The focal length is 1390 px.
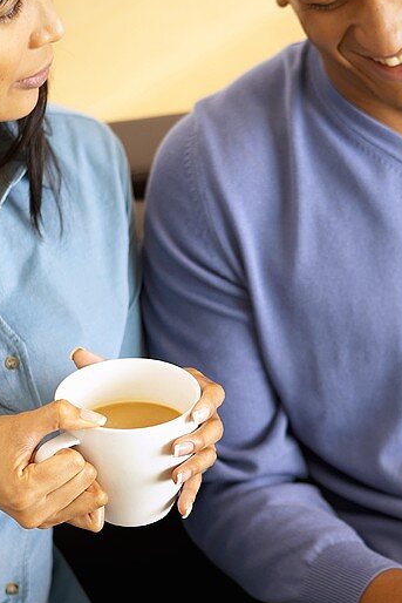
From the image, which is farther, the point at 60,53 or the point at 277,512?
the point at 60,53

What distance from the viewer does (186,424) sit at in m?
1.11

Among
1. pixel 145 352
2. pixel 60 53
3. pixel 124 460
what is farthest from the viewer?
pixel 60 53

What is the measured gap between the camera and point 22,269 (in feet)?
4.63

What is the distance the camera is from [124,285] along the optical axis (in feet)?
4.90

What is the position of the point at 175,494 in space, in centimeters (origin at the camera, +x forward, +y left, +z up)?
(117, 2, -16)

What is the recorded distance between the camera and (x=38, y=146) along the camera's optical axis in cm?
140

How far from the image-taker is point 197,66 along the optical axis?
110 inches

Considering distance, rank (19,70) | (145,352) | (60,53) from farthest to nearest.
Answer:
(60,53)
(145,352)
(19,70)

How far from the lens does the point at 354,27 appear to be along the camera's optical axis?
4.54ft

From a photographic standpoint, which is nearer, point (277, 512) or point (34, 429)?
point (34, 429)

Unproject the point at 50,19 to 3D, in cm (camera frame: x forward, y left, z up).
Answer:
(131, 14, 26)

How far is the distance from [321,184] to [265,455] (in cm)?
30

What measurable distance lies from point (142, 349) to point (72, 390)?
0.42m

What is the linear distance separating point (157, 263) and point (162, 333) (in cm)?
8

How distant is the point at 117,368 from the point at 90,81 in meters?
1.63

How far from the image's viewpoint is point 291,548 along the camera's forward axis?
4.70ft

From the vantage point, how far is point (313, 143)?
4.89 ft

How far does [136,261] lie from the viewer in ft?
5.11

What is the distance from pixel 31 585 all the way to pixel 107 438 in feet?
1.34

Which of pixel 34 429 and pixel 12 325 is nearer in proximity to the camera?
pixel 34 429

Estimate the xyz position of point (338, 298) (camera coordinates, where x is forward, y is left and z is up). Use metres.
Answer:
(1.46, -0.14, 0.00)

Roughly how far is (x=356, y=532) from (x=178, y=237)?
38cm
